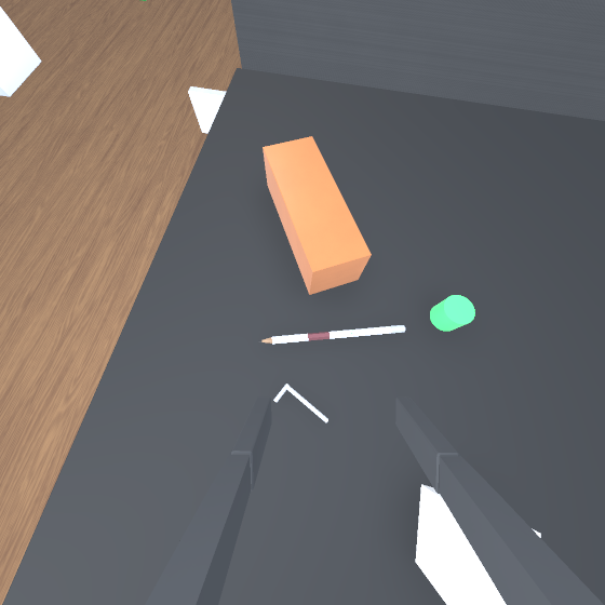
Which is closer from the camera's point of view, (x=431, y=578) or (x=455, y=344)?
(x=431, y=578)

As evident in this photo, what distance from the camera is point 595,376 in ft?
0.792

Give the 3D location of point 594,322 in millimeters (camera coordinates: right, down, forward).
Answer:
(299, 20, 261)

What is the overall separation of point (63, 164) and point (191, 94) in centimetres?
87.1

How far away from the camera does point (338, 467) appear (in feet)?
0.687

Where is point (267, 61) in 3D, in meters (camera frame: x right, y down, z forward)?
(-0.058, -0.396, 0.419)

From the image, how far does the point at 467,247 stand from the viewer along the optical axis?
0.944 ft

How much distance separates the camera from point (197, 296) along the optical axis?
0.258 meters

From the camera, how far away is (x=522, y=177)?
328 millimetres

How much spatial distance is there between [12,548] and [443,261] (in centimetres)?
160.2

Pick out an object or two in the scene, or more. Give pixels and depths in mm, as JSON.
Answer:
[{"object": "cube", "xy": [451, 555], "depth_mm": 157}, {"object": "cylinder", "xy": [452, 313], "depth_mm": 232}, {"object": "pencil", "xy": [334, 334], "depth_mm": 241}, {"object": "block", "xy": [314, 215], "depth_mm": 234}, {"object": "hex key", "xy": [301, 400], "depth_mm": 223}]

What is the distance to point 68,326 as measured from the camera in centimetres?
117.1

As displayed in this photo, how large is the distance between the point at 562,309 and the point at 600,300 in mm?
46

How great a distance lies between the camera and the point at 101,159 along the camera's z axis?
1.528 meters

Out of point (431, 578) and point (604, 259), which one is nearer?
point (431, 578)

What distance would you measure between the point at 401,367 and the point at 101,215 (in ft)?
5.702

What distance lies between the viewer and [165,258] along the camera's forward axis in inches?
10.70

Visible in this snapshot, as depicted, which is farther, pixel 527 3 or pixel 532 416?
pixel 527 3
